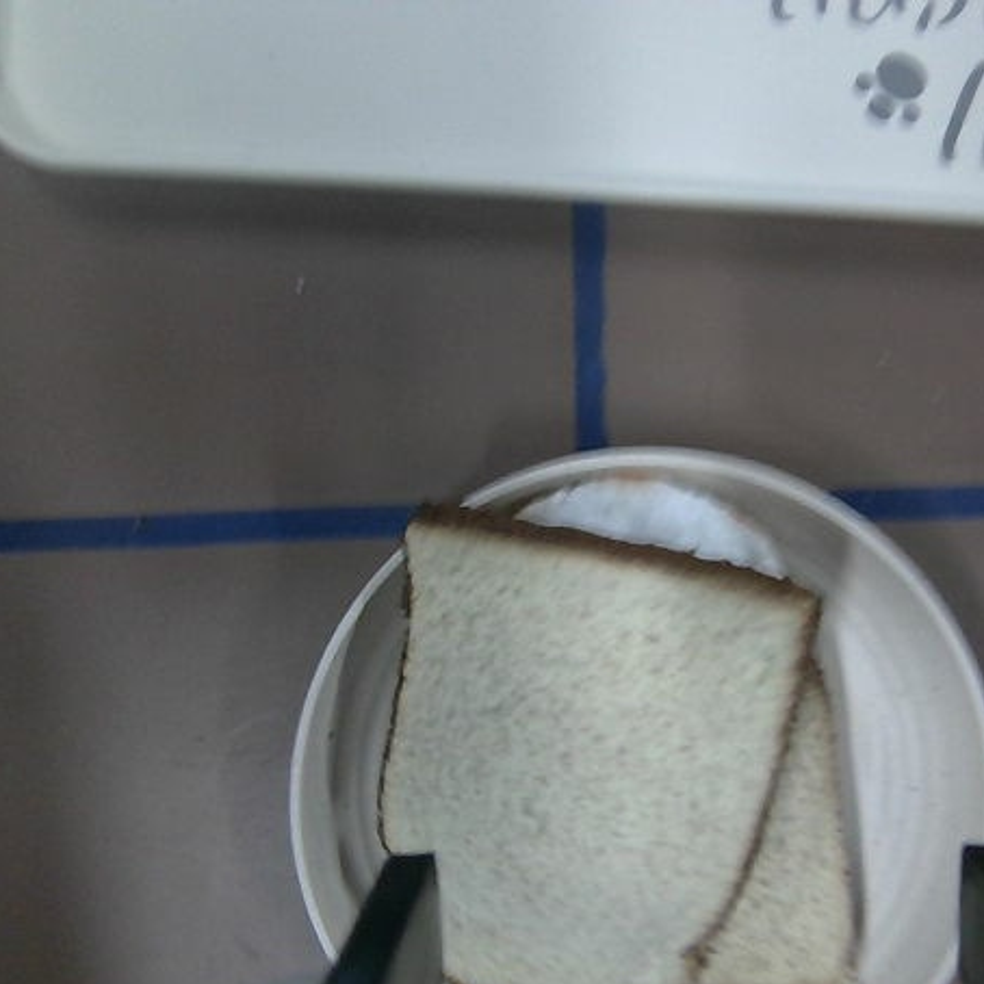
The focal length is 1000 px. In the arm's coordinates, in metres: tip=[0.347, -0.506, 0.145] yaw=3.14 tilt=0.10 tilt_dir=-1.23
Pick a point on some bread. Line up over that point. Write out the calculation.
Bread: at (584, 757)
Where the gripper would land: (682, 750)
Offset right in the image ≈ -0.026 m
Offset up in the image ≈ -0.003 m
Image right, in the arm's axes = (cos(yaw), sin(yaw)) = (cos(3.14), sin(3.14)) = (-1.000, 0.002)
Image up, in the arm's axes = (-sin(yaw), cos(yaw)) = (-0.002, -1.000)
Move = offset right · image right + offset up · image up = -0.026 · (-1.000, 0.002) + (-0.003) · (-0.002, -1.000) = (0.026, 0.003) m
Goal = tip + move = (0.347, -0.506) + (0.026, 0.003) = (0.373, -0.503) m
Distance to move = √(0.026² + 0.003²) = 0.026 m
Lined up to begin with (within 0.02 m)? 0.026 ≥ 0.02, so no
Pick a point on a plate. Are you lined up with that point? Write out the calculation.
Plate: at (915, 742)
Where the gripper would land: (682, 750)
Offset right in the image ≈ 0.069 m
Offset up in the image ≈ -0.008 m
Image right, in the arm's axes = (cos(yaw), sin(yaw)) = (cos(3.14), sin(3.14)) = (-1.000, 0.002)
Image up, in the arm's axes = (-sin(yaw), cos(yaw)) = (-0.002, -1.000)
Move = offset right · image right + offset up · image up = 0.069 · (-1.000, 0.002) + (-0.008) · (-0.002, -1.000) = (-0.069, 0.008) m
Goal = tip + move = (0.347, -0.506) + (-0.069, 0.008) = (0.278, -0.498) m
Distance to move = √((-0.069)² + 0.008²) = 0.069 m
Lined up (within 0.02 m)? 0.069 ≥ 0.02, so no
